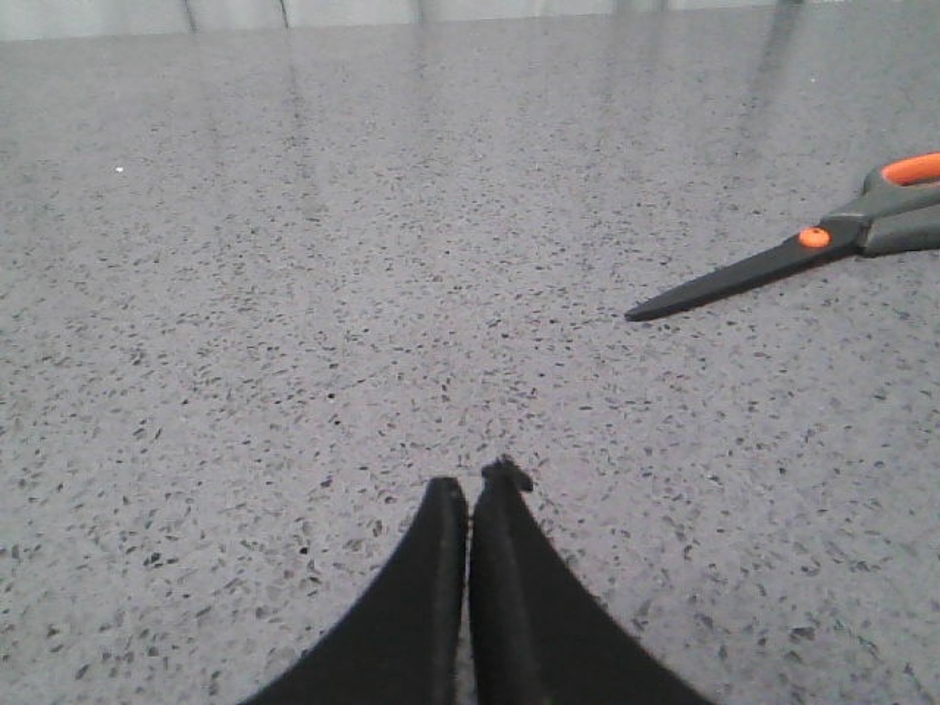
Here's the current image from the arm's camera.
The arm's lateral step to align the jaws with the scissors seen at column 892, row 219 is 0.153 m right.
Looking down the gripper's axis, the fingertips are behind the scissors seen at column 892, row 219 by 0.158 m.
To point straight at the scissors seen at column 892, row 219, the robot's hand shifts in its camera picture up.
